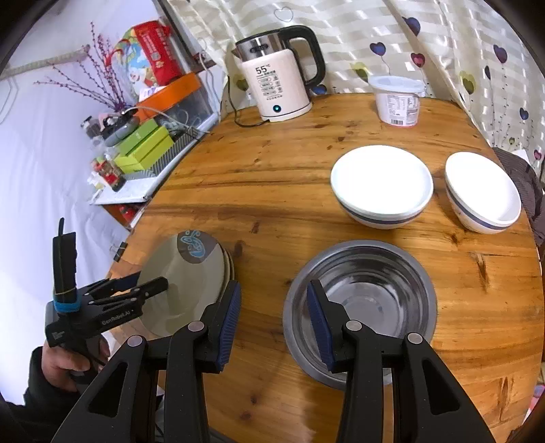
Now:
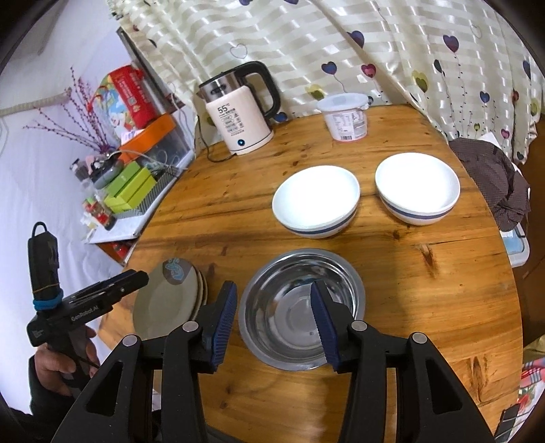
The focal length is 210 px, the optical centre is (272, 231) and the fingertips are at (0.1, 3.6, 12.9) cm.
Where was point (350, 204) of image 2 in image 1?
[418, 196]
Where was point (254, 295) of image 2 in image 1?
[304, 291]
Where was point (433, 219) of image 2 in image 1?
[496, 229]
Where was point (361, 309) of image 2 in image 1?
[432, 321]
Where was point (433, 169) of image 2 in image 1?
[495, 176]
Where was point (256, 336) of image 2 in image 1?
[300, 335]
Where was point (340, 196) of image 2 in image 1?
[406, 184]
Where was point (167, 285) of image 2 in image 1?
[182, 263]
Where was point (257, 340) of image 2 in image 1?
[301, 340]
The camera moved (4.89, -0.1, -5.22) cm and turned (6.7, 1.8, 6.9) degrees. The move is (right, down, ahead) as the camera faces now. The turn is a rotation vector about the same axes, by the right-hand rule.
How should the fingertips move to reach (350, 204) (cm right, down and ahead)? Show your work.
Same point in image 1: (418, 196)
Lens distortion: too large to triangulate
Estimated depth ≈ 23.4 cm
Right of the camera ≈ 9.2 cm
Down from the camera ≈ -3.2 cm
Offset = (right, down, depth) - fingertips = (9.2, -3.2, 23.4) - (0.1, 3.6, 12.9) = (9.1, -6.8, 10.5) cm
Is that point where the fingertips would close? no
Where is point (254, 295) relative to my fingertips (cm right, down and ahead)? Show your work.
Same point in image 1: (304, 291)
Lens distortion: small
Corrected for the turn = (304, 291) rotated by (-6.7, -1.8, -6.9) degrees = (307, 314)
Disparity in x = 307 - 254 = 53 px
Pixels from centre = 307 - 272 = 35 px
Depth = (focal length · move right - pixels from centre · move ahead) / disparity = (210 · 4.89 - 35 · (-5.22)) / 53 = (1026.9 - (-182.7)) / 53 = 1209.6 / 53 = 22.8 cm
Right of the camera ≈ -2.0 cm
Down from the camera ≈ 7.2 cm
Offset = (right, down, depth) - fingertips = (-2.0, 7.2, 22.8) - (0.1, 3.6, 12.9) = (-2.1, 3.6, 9.9) cm
Is that point where the fingertips would close? no
